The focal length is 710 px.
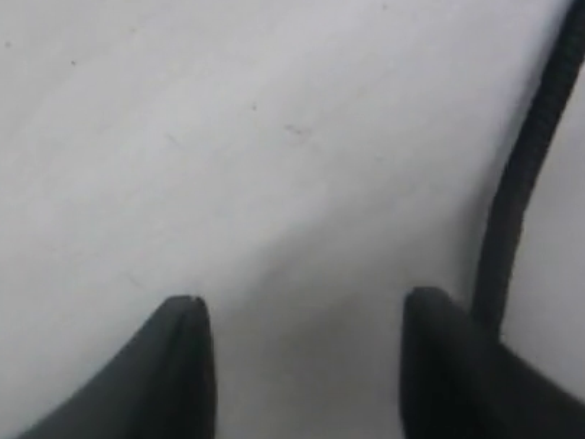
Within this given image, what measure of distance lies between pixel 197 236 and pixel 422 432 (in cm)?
7.5

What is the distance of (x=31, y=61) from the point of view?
0.165m

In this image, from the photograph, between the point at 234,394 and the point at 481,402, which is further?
the point at 234,394

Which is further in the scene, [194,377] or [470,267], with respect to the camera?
[470,267]

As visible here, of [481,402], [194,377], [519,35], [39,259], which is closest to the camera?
[481,402]

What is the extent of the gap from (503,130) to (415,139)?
0.061 ft

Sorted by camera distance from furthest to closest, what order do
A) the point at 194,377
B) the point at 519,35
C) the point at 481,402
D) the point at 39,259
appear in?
the point at 39,259
the point at 519,35
the point at 194,377
the point at 481,402

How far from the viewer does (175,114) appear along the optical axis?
0.162 meters

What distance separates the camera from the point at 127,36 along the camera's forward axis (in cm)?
16.1

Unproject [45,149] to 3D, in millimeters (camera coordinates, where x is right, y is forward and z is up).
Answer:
(-58, 167, 16)

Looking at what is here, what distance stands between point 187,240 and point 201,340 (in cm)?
5.4

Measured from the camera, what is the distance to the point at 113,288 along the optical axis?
16.8 cm

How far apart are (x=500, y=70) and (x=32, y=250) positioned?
114mm

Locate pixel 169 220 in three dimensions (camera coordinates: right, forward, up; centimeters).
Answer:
(-2.8, 16.4, 0.0)

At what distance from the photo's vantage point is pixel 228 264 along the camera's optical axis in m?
0.163

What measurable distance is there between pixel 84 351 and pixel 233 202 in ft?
0.165

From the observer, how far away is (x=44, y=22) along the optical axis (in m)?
0.164

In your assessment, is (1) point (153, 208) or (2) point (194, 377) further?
(1) point (153, 208)

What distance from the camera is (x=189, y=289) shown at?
0.165 m

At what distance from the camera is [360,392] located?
6.35 inches

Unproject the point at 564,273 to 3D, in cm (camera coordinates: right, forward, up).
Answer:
(5.8, 15.2, -1.1)

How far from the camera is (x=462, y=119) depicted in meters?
0.152
